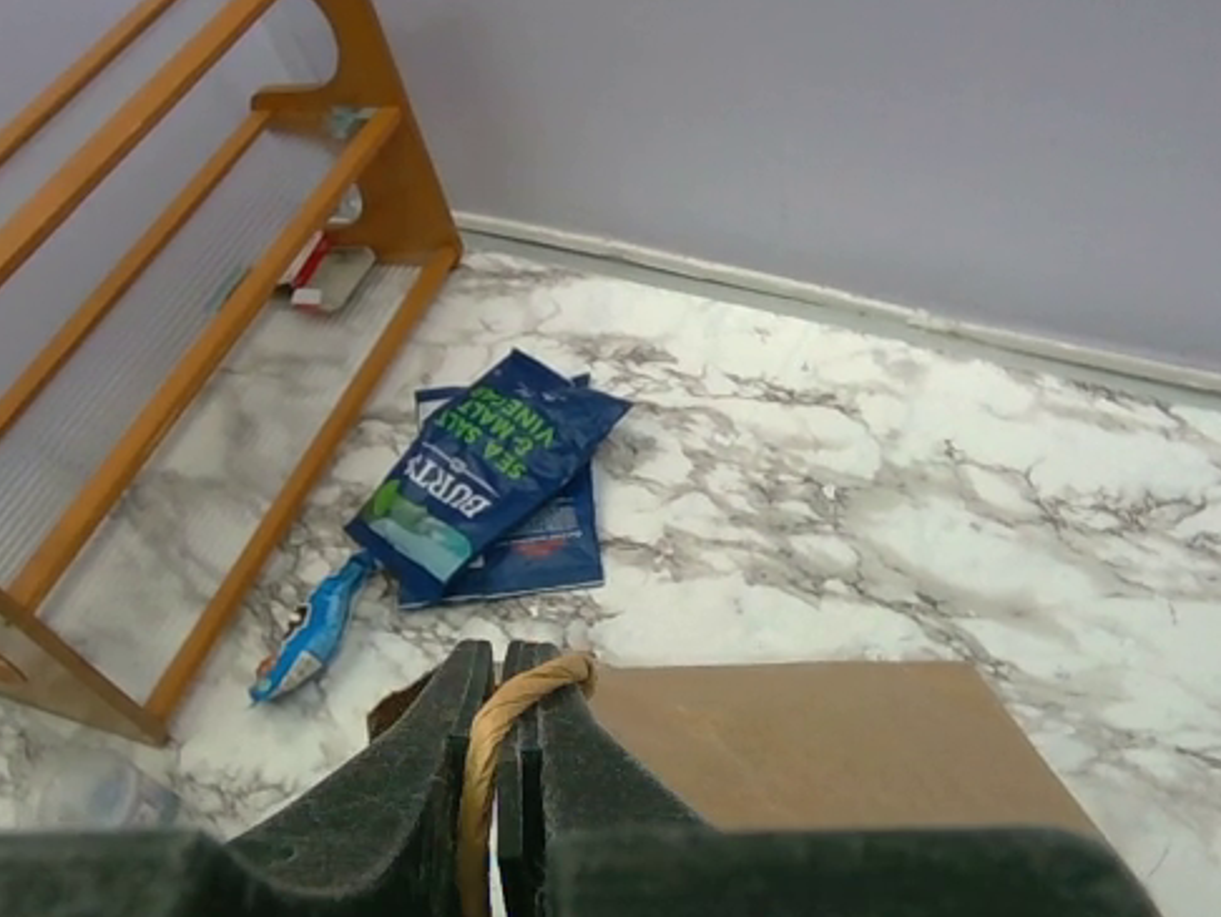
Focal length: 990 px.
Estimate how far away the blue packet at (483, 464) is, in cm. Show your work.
True span ≈ 18.2 cm
Opposite edges: (384, 564), (569, 379)
Apparent span = √((569 − 384)² + (564 − 379)²) = 262 px
Depth = focal length × true span ÷ apparent span = 990 × 18.2 ÷ 262 = 68.8 cm
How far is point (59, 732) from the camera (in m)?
0.673
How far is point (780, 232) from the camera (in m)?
0.739
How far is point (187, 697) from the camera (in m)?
0.662
